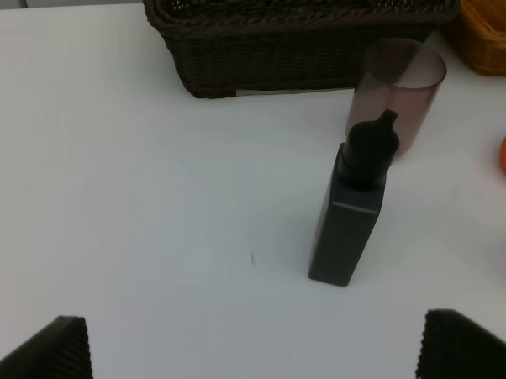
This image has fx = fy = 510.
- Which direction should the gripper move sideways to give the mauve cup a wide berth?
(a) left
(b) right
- a
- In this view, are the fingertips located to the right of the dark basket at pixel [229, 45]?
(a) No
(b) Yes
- b
